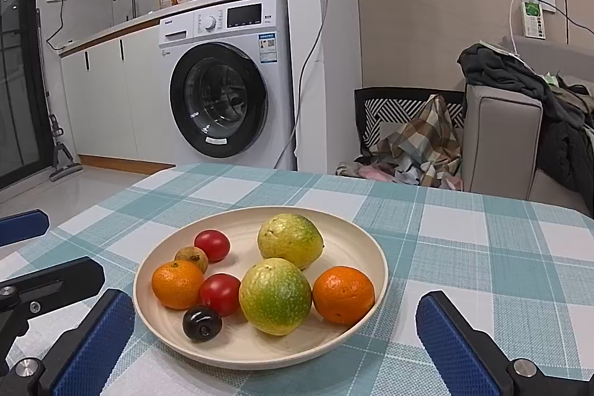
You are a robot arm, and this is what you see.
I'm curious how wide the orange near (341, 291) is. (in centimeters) 3.9 cm
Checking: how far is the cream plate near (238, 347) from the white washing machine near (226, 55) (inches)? 46.7 in
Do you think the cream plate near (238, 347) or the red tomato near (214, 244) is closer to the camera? the cream plate
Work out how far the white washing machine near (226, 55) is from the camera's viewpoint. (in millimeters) 1196 mm
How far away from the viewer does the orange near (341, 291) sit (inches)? 8.0 in
